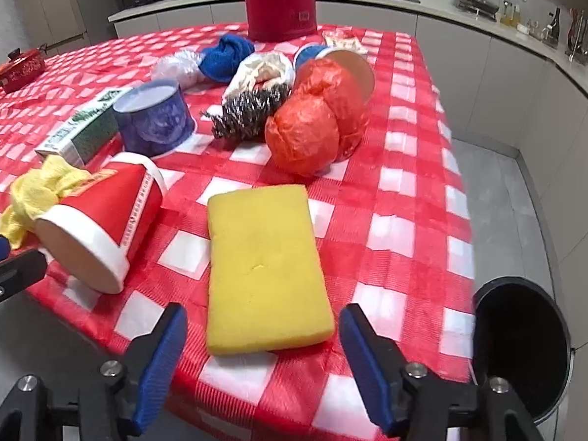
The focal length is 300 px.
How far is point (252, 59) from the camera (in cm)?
32.0
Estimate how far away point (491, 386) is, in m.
0.06
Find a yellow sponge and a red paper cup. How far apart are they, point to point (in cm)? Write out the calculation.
Yellow sponge: at (268, 296), depth ~ 14.8 cm
Red paper cup: at (95, 231), depth ~ 14.6 cm
Difference across the image ~ 9.8 cm
Depth difference = 14.8 - 14.6 = 0.2 cm
Distance = sqrt(difference across the image**2 + depth difference**2) = sqrt(9.8**2 + 0.2**2) = 9.8 cm
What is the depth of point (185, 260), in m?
0.19
